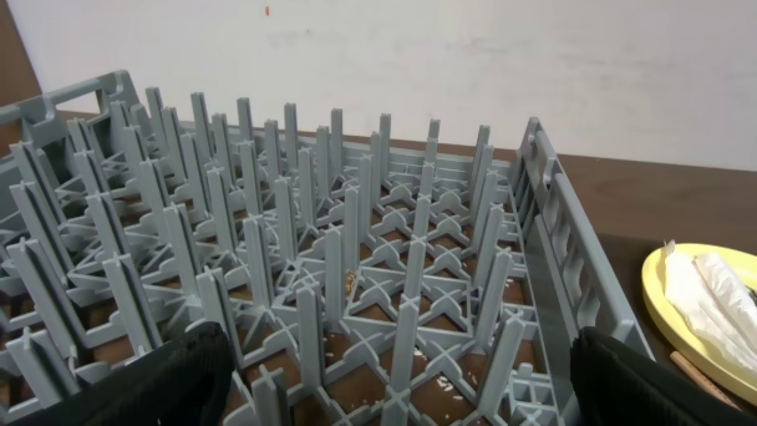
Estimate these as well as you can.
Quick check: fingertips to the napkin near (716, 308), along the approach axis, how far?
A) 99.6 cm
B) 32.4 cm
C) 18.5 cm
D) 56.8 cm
C)
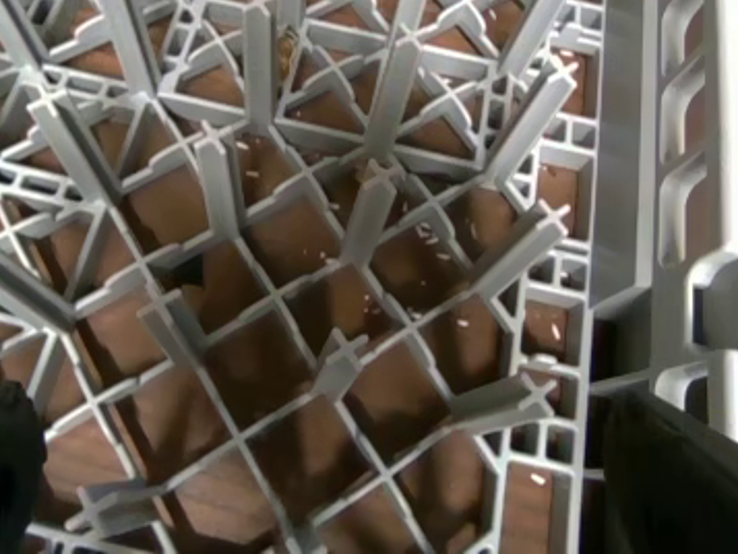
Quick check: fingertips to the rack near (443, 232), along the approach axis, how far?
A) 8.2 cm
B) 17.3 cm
B)
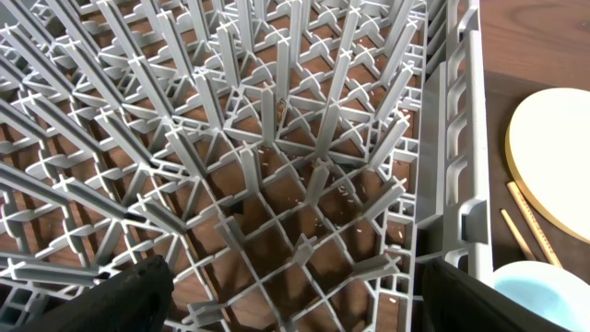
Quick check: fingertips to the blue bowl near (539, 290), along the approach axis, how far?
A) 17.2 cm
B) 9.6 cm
B)
